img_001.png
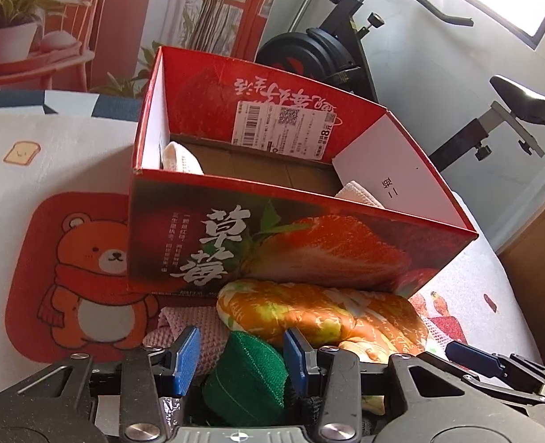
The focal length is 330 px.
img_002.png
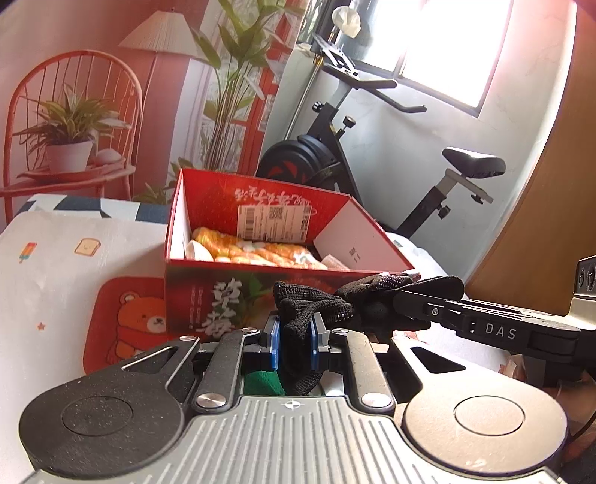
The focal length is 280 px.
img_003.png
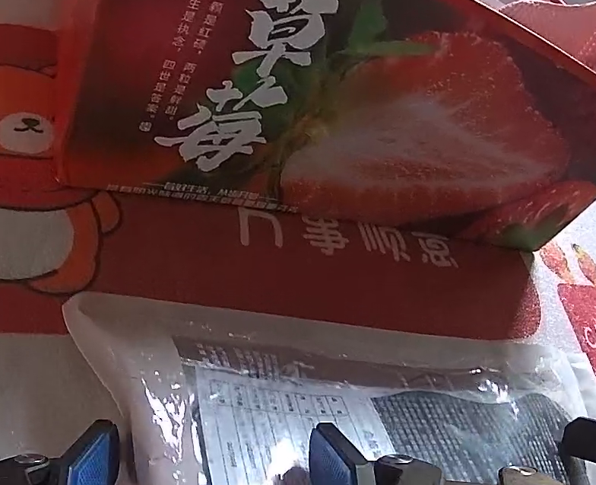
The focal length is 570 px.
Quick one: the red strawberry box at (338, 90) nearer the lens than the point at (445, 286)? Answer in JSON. {"answer": true}
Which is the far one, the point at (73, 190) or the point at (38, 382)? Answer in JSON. {"answer": "point at (73, 190)"}
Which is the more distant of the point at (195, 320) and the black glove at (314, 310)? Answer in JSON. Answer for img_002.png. {"answer": "point at (195, 320)"}
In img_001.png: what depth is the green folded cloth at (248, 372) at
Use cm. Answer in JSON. {"answer_cm": 16.4}
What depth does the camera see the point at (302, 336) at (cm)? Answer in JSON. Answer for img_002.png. {"answer_cm": 12.9}
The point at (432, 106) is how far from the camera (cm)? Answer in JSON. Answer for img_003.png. {"answer_cm": 22.5}
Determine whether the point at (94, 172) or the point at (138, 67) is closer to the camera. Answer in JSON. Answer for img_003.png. {"answer": "point at (138, 67)"}
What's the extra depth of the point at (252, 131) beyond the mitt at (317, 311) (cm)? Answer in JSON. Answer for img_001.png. {"answer_cm": 18.9}
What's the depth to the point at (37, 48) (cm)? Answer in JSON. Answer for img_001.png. {"answer_cm": 50.4}
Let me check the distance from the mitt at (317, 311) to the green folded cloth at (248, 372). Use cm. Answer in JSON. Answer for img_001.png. {"answer_cm": 7.4}
